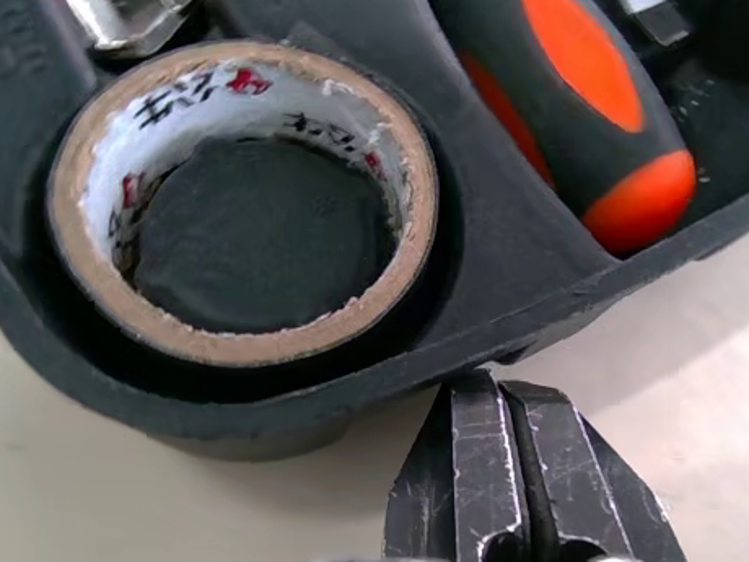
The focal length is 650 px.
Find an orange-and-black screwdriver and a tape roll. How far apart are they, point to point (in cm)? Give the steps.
Orange-and-black screwdriver: pixel (551, 65), depth ≈ 11.0 cm
Tape roll: pixel (243, 90), depth ≈ 10.5 cm
Difference in the image plane ≈ 5.2 cm
Depth difference = 11.0 − 10.5 = 0.5 cm
Total distance = √(difference in the image plane² + depth difference²) = √(5.2² + 0.5²) = 5.2 cm
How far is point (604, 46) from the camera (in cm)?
11.1
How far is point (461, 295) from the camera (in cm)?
10.1
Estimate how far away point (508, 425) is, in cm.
7.9
